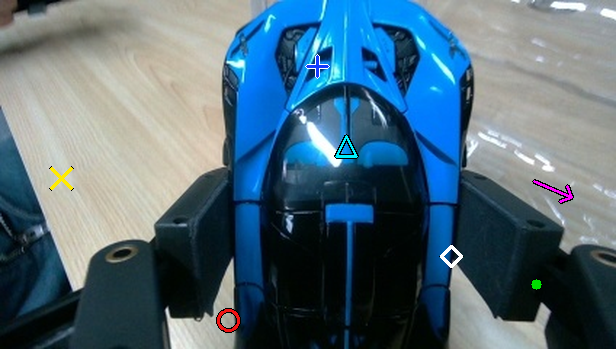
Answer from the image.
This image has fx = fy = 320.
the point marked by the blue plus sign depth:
7.7 centimetres
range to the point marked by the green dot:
6.6 centimetres
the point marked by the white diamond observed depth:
8.0 centimetres
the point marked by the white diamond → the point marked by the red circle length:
10.2 centimetres
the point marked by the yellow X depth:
21.1 centimetres
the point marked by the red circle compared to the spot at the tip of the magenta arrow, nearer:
the point marked by the red circle
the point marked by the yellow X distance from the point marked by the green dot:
25.9 centimetres
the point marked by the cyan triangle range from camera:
7.4 centimetres
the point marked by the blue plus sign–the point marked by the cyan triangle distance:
2.1 centimetres
